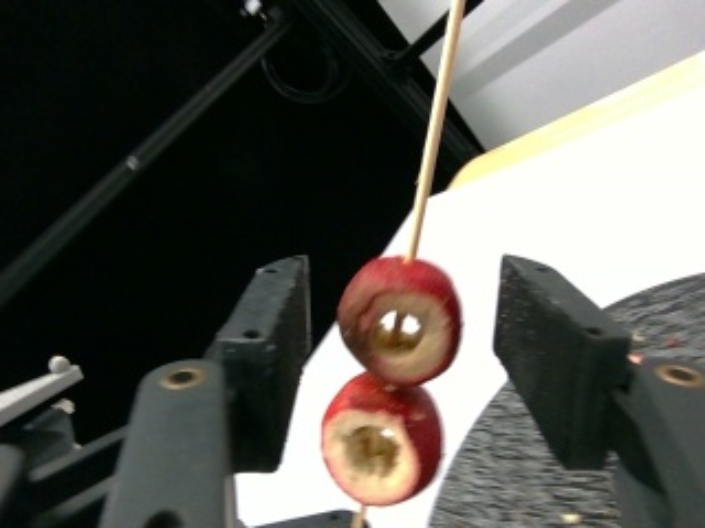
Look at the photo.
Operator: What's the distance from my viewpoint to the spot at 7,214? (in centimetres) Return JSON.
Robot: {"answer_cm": 102.4}
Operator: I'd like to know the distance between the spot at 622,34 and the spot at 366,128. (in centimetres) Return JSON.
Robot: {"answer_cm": 73.0}
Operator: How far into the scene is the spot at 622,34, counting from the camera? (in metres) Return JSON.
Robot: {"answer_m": 1.233}
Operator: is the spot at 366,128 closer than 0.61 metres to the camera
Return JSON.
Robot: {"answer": false}
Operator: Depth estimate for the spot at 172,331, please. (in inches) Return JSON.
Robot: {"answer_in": 45.2}
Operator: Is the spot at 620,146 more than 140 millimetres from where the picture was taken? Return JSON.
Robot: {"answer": true}
